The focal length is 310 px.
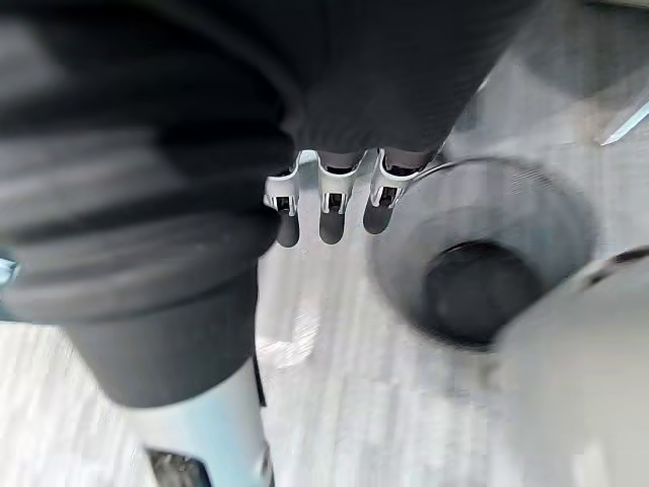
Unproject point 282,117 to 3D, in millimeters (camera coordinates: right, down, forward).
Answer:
(-7, -28, 61)

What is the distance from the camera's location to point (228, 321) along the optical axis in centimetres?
6.3

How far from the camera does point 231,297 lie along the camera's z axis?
2.44 inches

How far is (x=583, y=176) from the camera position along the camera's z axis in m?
0.481

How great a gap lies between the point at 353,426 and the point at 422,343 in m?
0.203

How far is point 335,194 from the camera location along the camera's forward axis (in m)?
0.142

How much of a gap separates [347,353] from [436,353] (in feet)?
0.553

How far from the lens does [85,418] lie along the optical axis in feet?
3.313

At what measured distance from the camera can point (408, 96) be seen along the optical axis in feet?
0.219

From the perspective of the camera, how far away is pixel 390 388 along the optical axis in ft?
1.815

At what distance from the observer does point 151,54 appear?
4.0cm

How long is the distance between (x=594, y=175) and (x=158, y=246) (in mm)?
641

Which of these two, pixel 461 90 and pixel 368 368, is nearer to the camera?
pixel 461 90

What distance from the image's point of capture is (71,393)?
1.088 m

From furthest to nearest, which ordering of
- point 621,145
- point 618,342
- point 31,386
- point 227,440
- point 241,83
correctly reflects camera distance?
point 31,386 > point 621,145 > point 618,342 > point 227,440 > point 241,83

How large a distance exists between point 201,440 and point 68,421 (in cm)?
140.6

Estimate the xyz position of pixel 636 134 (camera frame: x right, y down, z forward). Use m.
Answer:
(0.501, -0.192, 0.464)

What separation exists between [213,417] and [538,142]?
651mm

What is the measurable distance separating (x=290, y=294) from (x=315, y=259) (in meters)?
0.103

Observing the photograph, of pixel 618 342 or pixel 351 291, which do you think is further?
pixel 351 291

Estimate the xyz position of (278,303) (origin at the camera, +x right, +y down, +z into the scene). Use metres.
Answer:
(-0.088, 0.112, 0.725)

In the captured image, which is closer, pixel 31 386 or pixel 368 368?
pixel 368 368

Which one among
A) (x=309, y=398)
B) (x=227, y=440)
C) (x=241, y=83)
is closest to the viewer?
(x=241, y=83)
